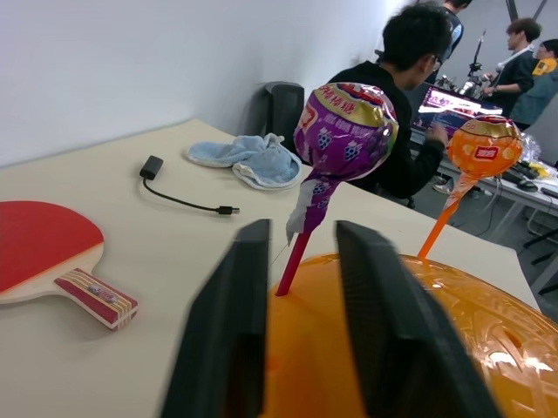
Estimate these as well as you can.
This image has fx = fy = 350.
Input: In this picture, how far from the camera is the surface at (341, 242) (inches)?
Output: Close to 3.8 in.
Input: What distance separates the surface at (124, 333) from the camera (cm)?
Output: Approximately 29.6 cm.
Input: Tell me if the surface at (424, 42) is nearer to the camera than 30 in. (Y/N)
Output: N
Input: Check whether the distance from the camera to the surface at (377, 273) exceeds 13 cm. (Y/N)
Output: N
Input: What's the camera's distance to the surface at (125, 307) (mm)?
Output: It's roughly 309 mm from the lens.
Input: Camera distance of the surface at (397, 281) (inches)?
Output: 2.8 in.
